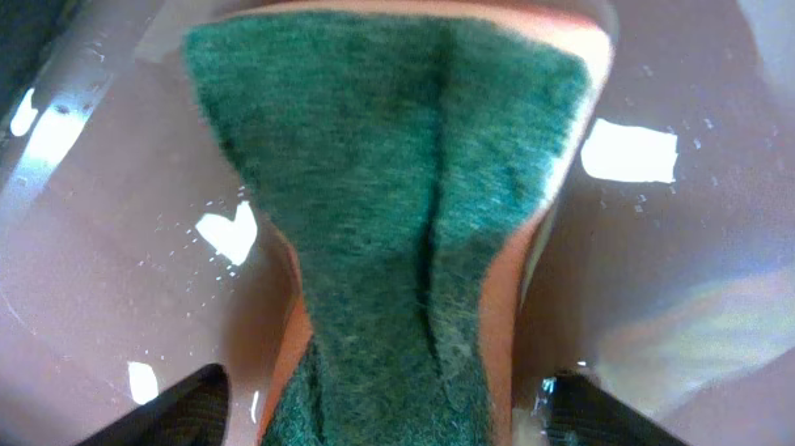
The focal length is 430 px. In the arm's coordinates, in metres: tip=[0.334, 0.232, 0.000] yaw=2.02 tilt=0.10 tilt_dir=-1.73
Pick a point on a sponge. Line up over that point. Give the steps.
Sponge: at (390, 117)
Spot straight below the gripper: (385, 375)
Error right in the image ≈ 0.002 m
Error up in the image ≈ 0.062 m
Image right, in the arm's axes = (cos(yaw), sin(yaw)) = (cos(2.02), sin(2.02)) = (-0.434, 0.901)
Image up, in the arm's axes = (-sin(yaw), cos(yaw)) = (-0.901, -0.434)
Move = error right × image right + error up × image up = 0.002 × (-0.434, 0.901) + 0.062 × (-0.901, -0.434) = (-0.057, -0.025) m
Goal = tip + move = (0.334, 0.232) + (-0.057, -0.025) = (0.277, 0.207) m
Length of the move = √((-0.057)² + (-0.025)²) = 0.062 m
Lined up to begin with (within 0.02 m)? 0.062 ≥ 0.02, so no
